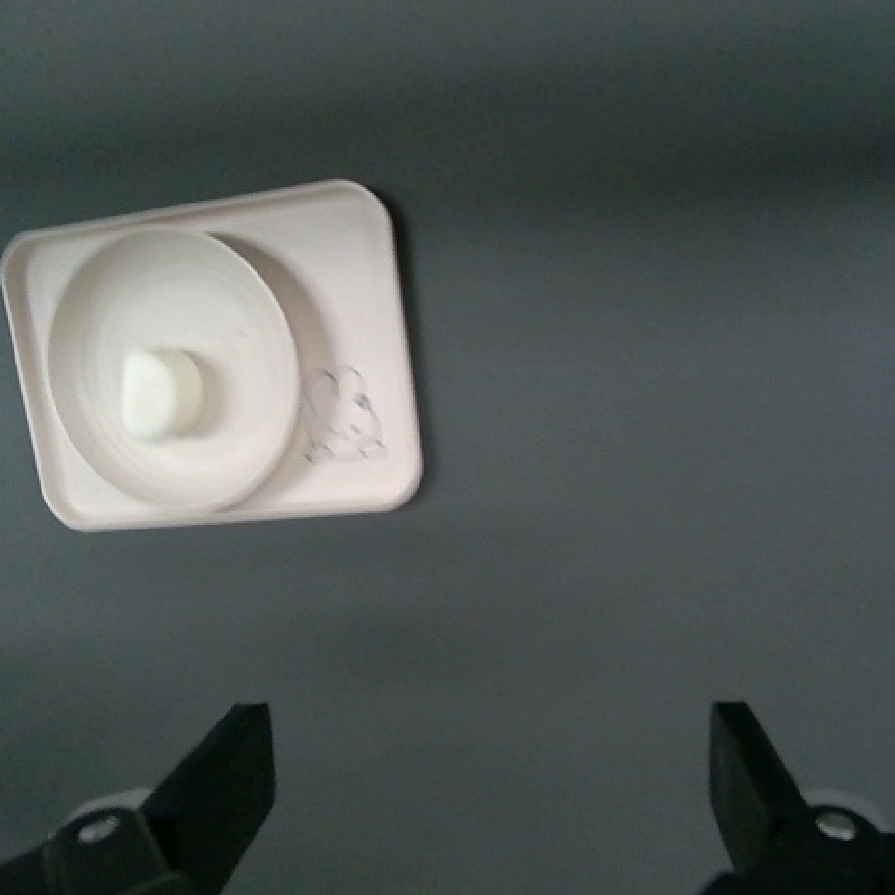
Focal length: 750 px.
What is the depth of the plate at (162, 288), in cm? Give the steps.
Real size ≈ 19.5 cm
Edges: (150, 501), (199, 233)
Size in the image = √((199 - 150)² + (501 - 233)²) = 272 px
Distance from the camera = focal length × real size / size in the image = 750 × 19.5 / 272 = 53.8 cm
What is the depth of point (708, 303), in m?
0.463
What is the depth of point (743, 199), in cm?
45.0
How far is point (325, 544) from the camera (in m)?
0.534
